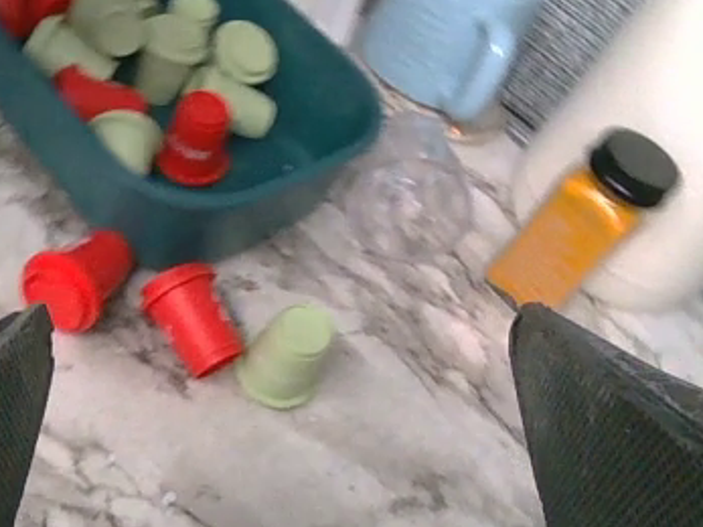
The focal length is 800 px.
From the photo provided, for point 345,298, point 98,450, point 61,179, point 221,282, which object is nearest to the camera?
point 98,450

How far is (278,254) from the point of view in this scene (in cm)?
40.5

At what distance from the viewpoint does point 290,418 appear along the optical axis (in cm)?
34.8

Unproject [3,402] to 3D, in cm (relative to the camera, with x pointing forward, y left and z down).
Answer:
(12.2, 5.5, 2.2)

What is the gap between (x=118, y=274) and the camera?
0.334m

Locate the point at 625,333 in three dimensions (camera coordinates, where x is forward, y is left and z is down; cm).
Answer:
(47.1, -15.7, 4.0)

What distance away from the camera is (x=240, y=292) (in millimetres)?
379

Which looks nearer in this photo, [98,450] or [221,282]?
[98,450]

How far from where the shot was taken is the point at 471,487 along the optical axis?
0.363m

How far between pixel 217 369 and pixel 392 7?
27.6cm

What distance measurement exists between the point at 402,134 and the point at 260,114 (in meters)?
0.081

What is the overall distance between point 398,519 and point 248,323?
10.9 cm

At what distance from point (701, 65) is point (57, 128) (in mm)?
299

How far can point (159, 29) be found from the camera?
1.330ft

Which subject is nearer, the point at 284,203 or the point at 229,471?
the point at 229,471

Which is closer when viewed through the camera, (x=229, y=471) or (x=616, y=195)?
(x=229, y=471)

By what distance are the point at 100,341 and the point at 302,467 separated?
101mm

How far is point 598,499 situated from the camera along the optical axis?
0.362ft

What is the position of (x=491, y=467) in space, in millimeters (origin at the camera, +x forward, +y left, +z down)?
(374, -64, 93)

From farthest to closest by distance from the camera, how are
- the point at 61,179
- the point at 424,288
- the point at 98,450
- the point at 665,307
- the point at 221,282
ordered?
the point at 665,307, the point at 424,288, the point at 221,282, the point at 61,179, the point at 98,450

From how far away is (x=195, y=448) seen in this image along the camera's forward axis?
32.1 centimetres

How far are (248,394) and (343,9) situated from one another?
26.6cm

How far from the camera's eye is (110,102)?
1.247 feet
